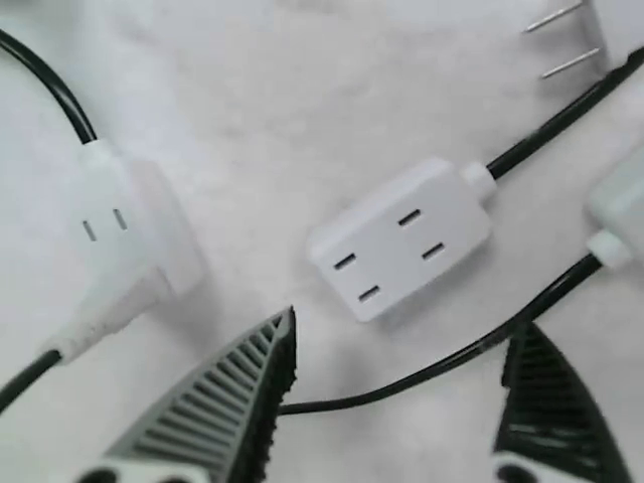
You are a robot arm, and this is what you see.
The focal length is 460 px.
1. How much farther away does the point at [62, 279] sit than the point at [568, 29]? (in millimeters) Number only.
36
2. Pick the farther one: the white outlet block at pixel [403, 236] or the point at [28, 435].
point at [28, 435]
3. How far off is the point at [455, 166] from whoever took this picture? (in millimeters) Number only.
124
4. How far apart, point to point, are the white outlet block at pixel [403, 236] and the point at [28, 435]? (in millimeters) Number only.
161
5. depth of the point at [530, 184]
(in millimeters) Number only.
126
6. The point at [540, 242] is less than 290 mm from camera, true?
yes
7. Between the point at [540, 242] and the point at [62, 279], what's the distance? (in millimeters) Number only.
147
